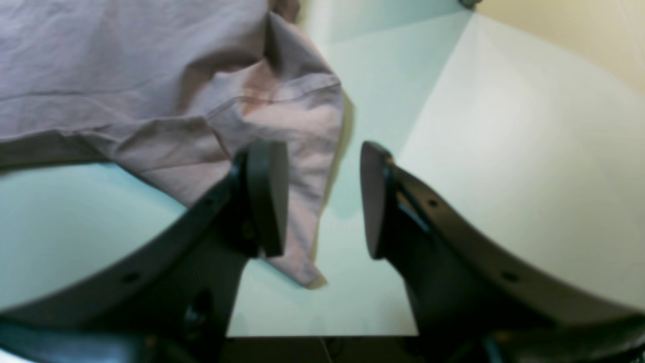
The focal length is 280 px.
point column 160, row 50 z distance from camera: 0.245 m
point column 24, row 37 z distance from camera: 0.224 m
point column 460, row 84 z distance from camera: 0.309 m
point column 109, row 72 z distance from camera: 0.233 m
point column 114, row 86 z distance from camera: 0.233 m
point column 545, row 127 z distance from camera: 0.325 m
